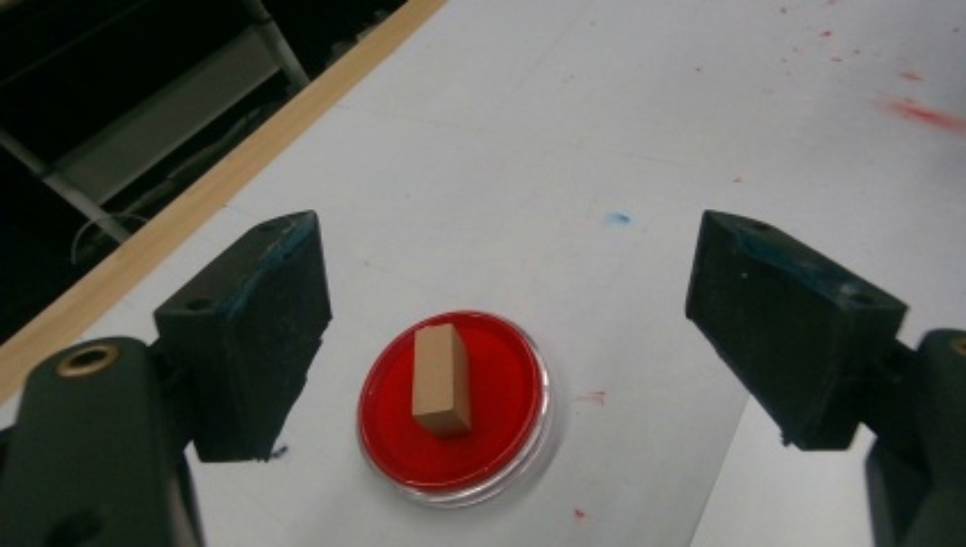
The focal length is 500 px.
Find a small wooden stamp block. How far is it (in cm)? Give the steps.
Position in the image: (440, 379)
Edge pixels: (441, 324), (441, 434)
Size in the image = 434 - 324 = 110 px
Physical size: about 3.9 cm
Distance = focal length * physical size / size in the image = 500 * 3.9 / 110 = 17.7 cm
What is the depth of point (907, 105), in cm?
24.0
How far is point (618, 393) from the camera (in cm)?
19.2
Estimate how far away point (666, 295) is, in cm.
21.3
